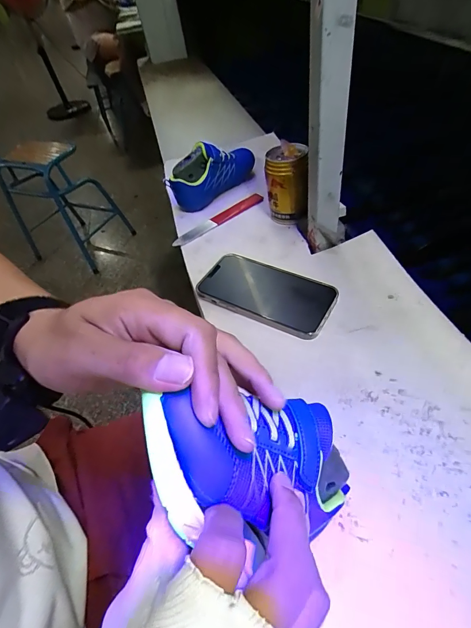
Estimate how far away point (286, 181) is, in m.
0.467
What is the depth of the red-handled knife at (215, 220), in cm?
54.6
